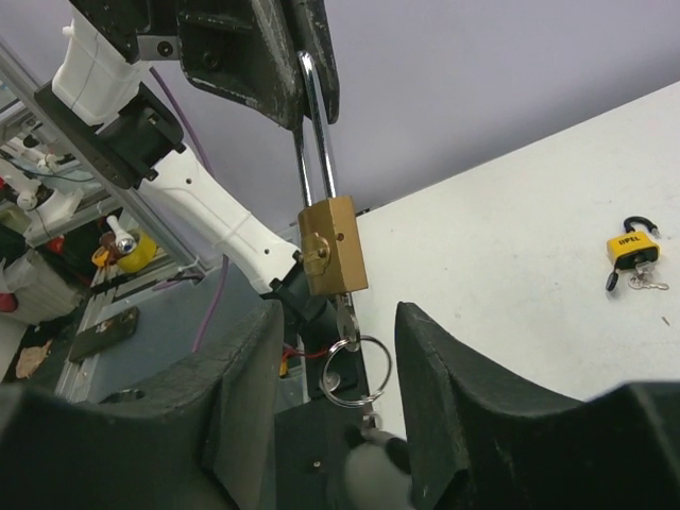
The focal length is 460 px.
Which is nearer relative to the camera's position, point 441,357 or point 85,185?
point 441,357

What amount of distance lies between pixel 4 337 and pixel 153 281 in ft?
6.742

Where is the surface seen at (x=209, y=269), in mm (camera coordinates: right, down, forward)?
(-254, 28, 907)

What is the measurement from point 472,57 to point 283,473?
2.160 feet

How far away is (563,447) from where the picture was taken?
0.040 meters

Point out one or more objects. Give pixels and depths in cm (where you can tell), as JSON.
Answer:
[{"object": "yellow padlock", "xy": [632, 250], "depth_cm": 53.6}, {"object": "black-and-white charm", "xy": [374, 472], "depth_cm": 51.2}, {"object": "key ring", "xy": [357, 367]}]

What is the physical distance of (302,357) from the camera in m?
0.663

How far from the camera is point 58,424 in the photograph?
0.118 ft

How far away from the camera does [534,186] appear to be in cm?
71.4

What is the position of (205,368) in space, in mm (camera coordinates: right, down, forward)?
(-26, 22, 90)

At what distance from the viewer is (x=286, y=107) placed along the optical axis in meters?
0.135

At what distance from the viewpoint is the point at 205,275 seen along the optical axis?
2.959 feet

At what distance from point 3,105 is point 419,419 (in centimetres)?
100.7

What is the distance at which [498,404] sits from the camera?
0.219 feet

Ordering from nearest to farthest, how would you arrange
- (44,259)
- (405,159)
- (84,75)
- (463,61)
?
1. (84,75)
2. (463,61)
3. (405,159)
4. (44,259)

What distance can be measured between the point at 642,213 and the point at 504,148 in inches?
11.52

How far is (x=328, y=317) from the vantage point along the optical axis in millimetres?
634

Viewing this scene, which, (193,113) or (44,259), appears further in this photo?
(44,259)
